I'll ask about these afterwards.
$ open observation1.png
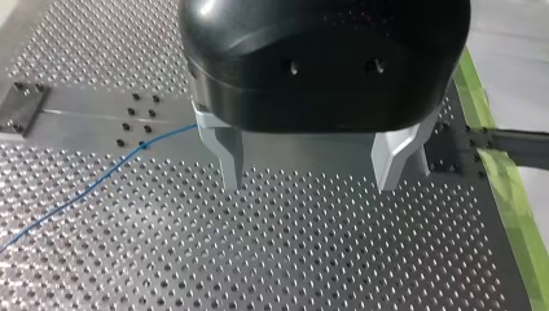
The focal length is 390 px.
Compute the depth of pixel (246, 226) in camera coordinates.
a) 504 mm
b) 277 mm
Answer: a)
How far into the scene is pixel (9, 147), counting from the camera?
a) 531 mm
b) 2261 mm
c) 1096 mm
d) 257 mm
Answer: a)
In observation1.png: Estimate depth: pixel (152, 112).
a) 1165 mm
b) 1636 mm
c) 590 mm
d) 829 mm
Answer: c)
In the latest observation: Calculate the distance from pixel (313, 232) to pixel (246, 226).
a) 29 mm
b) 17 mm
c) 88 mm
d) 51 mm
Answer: c)
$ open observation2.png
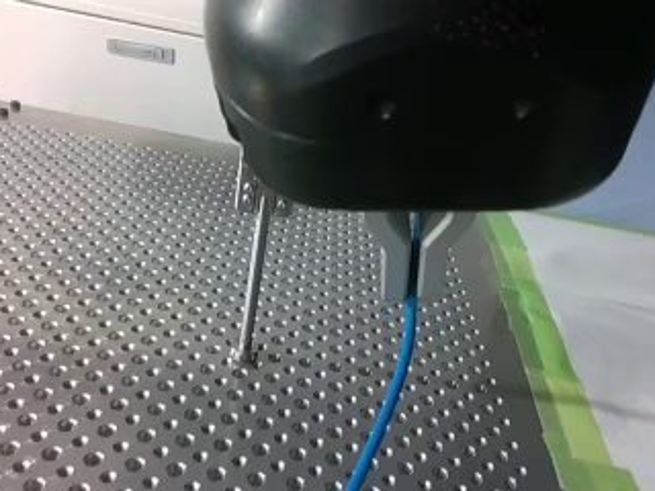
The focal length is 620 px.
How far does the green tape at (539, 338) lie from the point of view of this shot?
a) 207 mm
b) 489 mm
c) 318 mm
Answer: b)
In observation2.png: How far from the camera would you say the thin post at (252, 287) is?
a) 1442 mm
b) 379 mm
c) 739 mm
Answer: b)
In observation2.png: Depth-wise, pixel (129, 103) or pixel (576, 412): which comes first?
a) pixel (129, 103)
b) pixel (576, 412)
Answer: b)
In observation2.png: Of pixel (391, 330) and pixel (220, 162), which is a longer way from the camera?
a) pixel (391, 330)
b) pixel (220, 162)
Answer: b)
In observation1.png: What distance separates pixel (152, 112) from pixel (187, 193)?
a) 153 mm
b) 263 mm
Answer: a)
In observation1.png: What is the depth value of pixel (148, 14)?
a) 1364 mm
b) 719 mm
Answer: b)
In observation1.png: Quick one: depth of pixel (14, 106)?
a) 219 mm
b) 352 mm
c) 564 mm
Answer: c)
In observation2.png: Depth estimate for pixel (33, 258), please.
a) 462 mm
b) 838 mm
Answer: a)
